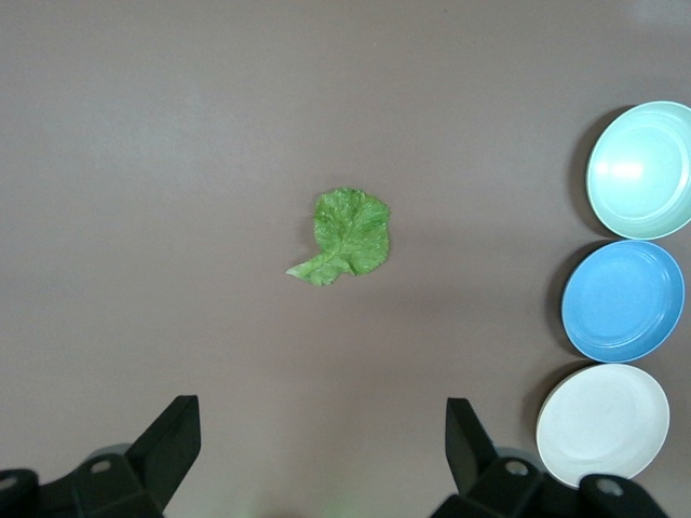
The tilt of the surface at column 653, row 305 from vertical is 87 degrees.
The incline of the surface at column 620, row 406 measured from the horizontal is 0 degrees.
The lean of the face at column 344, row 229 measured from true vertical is 87 degrees.
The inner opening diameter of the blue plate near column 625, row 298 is 17.9 centimetres.
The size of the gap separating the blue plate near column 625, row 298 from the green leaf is 28.4 centimetres.
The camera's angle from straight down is 11 degrees.
